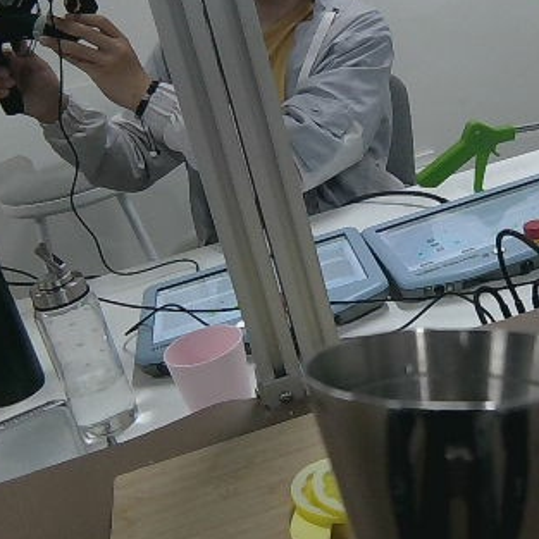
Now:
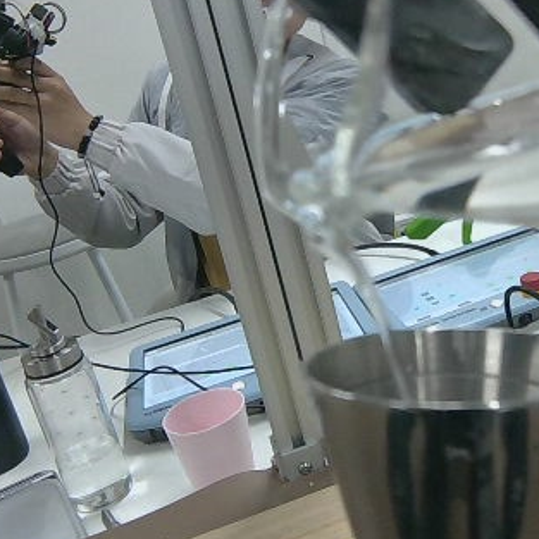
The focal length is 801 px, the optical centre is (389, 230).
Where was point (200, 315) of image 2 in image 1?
[214, 258]
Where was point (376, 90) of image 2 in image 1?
moved
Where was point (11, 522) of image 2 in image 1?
[20, 445]
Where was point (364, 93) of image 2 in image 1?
moved
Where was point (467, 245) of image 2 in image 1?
[477, 193]
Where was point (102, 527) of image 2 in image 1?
[107, 453]
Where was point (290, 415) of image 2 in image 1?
[271, 347]
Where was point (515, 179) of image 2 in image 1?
moved
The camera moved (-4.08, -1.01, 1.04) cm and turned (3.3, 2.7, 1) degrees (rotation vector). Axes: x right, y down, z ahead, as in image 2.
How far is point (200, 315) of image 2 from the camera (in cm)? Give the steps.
Match in image 1: (214, 258)
Lens distortion: small
Corrected for the turn = (214, 258) rotated by (-3.3, -2.7, -1) degrees = (174, 308)
Shift in x = 174 - 200 = -26 px
Pixels from centre = 174 - 389 = -215 px
Depth = (focal length * move right - pixels from centre * move ahead) / shift = (801 * (-4.08) - (-215) * 1.04) / (-26) = (-3268.08 - (-223.6)) / (-26) = -3044.48 / (-26) = 117.1 cm
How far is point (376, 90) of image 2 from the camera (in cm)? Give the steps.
Match in image 1: it moved, so can't triangulate
Depth ≈ 20.7 cm
